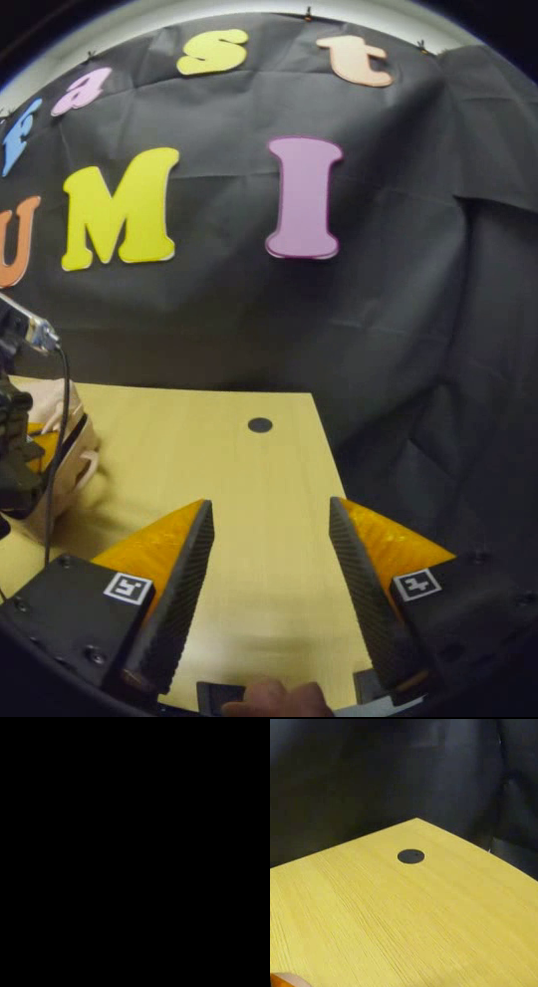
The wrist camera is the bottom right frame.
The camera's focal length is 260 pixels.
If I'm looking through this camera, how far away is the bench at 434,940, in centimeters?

32.7 centimeters

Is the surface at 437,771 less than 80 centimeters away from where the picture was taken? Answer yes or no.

Yes

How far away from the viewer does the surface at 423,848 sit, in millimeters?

529 millimeters

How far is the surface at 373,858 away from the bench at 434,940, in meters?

0.234 meters

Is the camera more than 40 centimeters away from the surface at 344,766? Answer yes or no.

Yes

